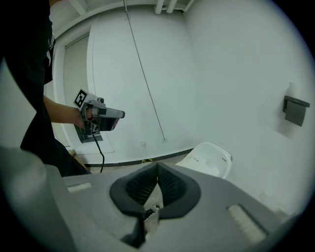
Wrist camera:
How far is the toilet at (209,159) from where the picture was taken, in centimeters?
60.1 cm
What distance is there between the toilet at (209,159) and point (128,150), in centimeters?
114.1 cm
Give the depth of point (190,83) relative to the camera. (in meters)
1.000 m
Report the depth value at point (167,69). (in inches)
35.0 in
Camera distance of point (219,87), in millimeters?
664 mm
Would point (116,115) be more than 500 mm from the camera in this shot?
no
